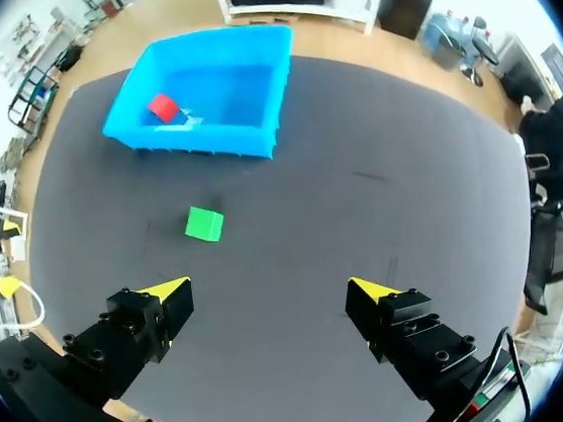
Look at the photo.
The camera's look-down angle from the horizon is 81°.
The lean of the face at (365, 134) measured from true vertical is 90°.
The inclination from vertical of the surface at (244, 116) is 88°.
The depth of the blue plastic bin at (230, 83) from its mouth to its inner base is 7.2 cm.
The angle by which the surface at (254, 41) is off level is 86°.
